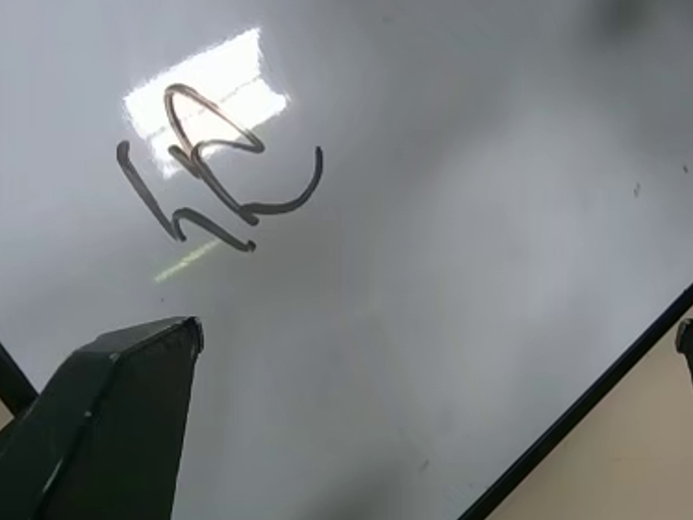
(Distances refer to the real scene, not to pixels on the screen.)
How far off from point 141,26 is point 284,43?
0.094 feet

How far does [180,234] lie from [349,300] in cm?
3.7

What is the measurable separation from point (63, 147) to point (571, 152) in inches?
4.60

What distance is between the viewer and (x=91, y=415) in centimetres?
7.0

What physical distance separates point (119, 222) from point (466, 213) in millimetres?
76

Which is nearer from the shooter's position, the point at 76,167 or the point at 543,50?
the point at 76,167

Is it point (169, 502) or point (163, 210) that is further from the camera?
point (163, 210)

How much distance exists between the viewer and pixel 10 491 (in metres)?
0.063

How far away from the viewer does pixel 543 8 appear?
182 mm

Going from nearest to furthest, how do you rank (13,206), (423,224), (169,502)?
(169,502) → (13,206) → (423,224)

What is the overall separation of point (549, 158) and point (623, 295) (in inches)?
1.58

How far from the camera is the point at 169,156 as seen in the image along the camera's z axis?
0.144 meters

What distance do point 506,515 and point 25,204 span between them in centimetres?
12.3

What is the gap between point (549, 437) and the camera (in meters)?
0.170

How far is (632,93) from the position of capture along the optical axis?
19.0 cm

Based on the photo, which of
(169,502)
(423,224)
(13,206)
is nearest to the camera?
(169,502)

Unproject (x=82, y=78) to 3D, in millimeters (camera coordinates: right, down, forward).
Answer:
(-49, -34, 139)

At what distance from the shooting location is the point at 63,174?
136mm

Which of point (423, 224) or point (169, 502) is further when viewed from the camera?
point (423, 224)

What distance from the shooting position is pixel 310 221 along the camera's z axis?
153mm

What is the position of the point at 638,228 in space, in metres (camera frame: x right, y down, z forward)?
(0.076, -0.008, 0.187)

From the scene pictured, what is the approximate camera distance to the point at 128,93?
0.464ft

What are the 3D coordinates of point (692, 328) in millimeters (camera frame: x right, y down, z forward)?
(50, 10, 103)
